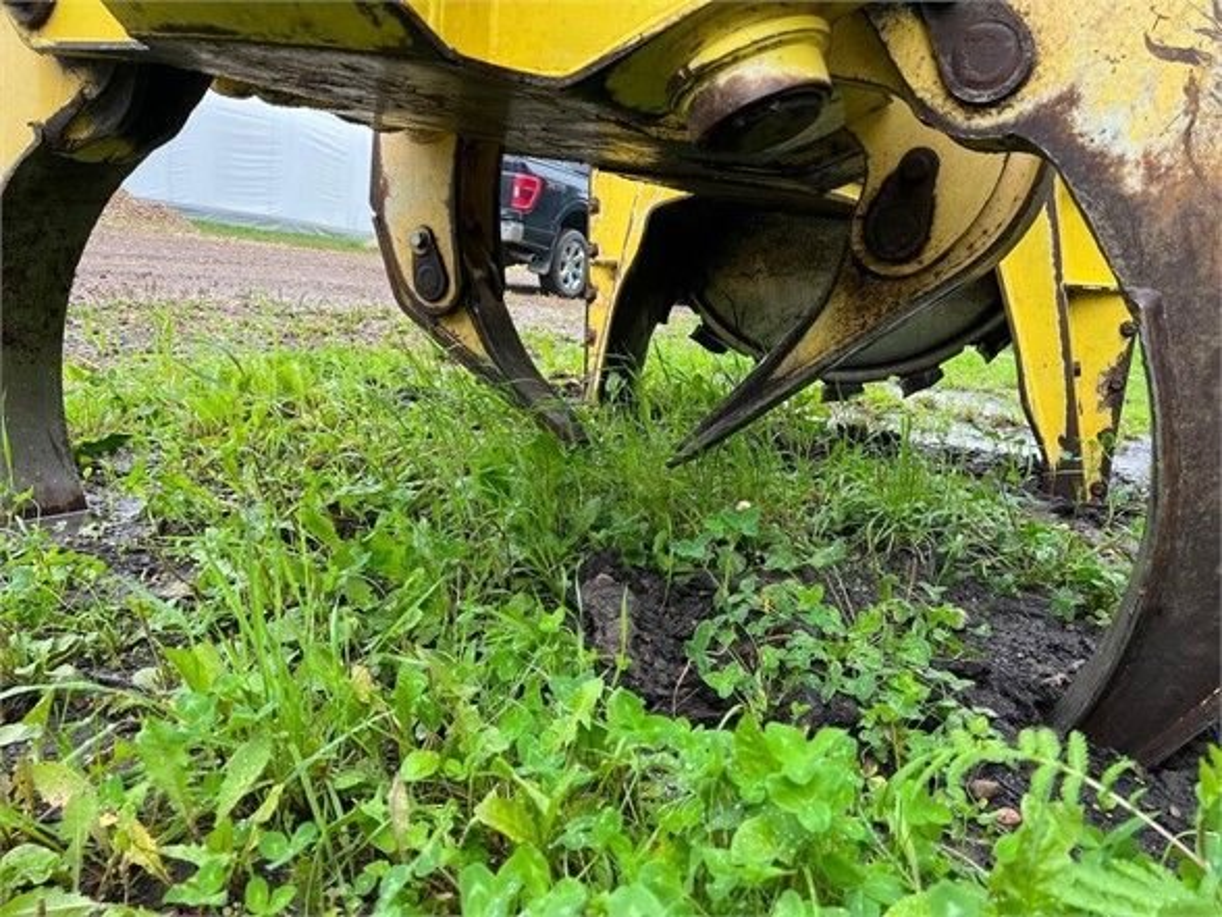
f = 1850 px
(1) Along the viewing direction, how far away is the curved metal claw at 875,308, in metres?
Solution: I'd estimate 3.8 metres.
(2) Give the depth of the surface at 555,566 relative to the camera. (Unit: metres)
Solution: Maybe 3.7 metres.
(3) What distance is the surface at 1067,616 from the camera at, in metres?
Solution: Depth: 3.8 metres.
(4) What's the z-distance of the surface at 329,776 from the camera, in metres?
Solution: Around 3.0 metres.
(5) From the camera, how far is the surface at 1125,121, in metres?
Solution: It's 2.9 metres away.
